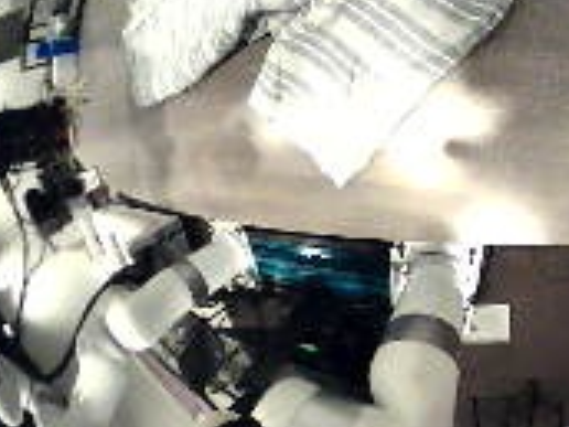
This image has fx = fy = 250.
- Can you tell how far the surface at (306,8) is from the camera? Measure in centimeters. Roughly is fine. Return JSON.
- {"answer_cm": 21}
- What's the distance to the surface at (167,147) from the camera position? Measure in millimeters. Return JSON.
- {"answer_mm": 496}
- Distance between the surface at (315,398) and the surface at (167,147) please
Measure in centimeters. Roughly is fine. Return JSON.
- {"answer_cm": 49}
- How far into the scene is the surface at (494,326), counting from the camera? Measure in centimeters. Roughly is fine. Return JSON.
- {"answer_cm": 90}
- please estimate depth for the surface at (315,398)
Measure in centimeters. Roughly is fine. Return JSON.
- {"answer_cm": 19}
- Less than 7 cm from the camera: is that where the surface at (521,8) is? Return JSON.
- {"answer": false}
